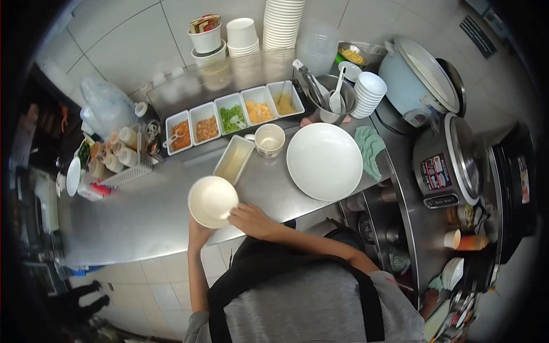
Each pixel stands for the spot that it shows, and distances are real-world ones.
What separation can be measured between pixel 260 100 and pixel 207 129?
0.21m

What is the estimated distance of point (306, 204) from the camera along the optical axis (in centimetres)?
54.7

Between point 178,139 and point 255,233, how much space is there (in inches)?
15.10

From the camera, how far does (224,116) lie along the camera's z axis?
551 mm

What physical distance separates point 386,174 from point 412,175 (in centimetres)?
15.5

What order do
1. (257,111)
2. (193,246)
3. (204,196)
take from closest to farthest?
1. (193,246)
2. (204,196)
3. (257,111)

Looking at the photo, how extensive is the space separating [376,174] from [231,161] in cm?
50.7

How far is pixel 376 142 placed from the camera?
58.8 cm

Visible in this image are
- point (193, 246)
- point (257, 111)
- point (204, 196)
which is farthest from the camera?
point (257, 111)

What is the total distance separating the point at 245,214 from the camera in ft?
1.32

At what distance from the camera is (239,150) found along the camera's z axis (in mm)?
556

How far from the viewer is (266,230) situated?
0.38 meters

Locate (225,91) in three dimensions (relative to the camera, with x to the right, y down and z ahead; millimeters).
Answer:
(-208, -316, 587)

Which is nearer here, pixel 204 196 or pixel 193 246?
pixel 193 246

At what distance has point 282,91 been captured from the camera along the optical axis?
554 mm

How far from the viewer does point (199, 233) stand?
40.8 cm

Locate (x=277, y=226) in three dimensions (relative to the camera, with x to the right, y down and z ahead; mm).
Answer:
(-5, 117, 385)

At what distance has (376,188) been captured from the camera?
958 mm

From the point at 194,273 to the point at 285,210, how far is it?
334mm

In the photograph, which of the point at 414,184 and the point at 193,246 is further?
the point at 414,184

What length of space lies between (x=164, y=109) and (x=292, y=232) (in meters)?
0.56

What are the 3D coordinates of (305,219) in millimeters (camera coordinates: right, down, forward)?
(202, 356, 1358)
